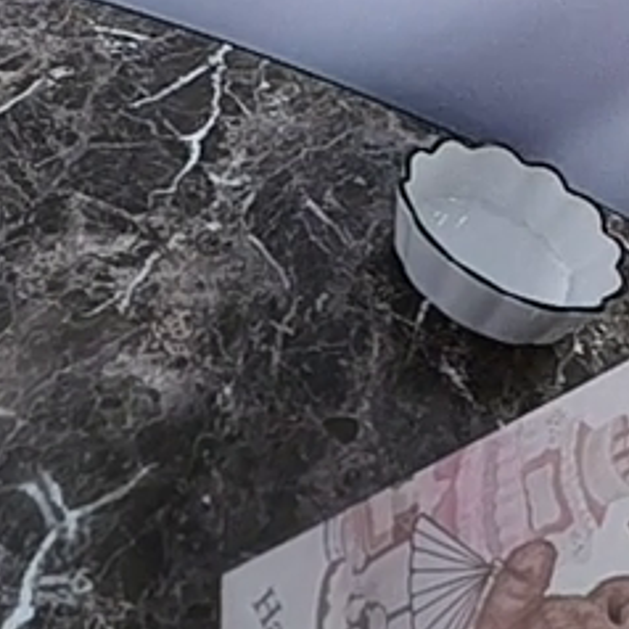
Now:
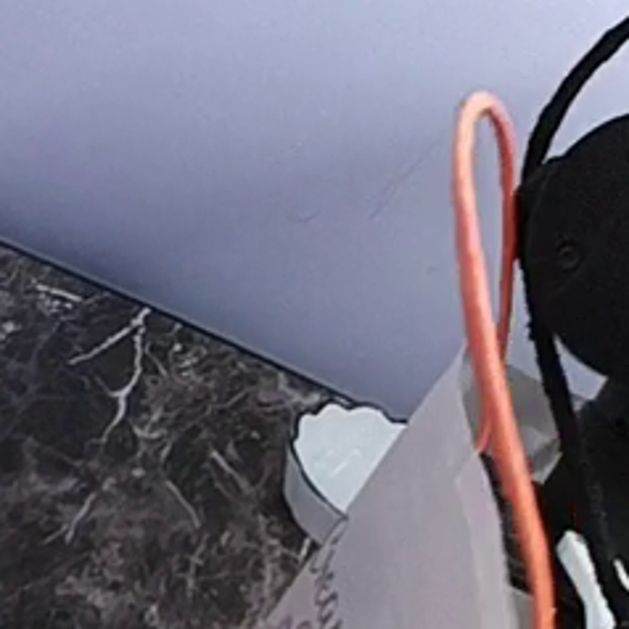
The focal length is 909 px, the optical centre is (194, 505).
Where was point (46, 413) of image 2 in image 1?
[100, 163]
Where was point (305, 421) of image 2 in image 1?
[417, 162]
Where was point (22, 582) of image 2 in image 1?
[61, 365]
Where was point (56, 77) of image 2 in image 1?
out of view
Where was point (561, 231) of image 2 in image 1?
moved
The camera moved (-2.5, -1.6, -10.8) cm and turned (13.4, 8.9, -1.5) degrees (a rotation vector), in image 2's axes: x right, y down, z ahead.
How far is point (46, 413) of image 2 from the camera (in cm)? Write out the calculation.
In image 1: (100, 163)
Lens distortion: too large to triangulate
Estimated depth ≈ 61.2 cm
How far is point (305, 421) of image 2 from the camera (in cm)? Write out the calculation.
In image 1: (417, 162)
Lens distortion: too large to triangulate
Estimated depth ≈ 62.2 cm
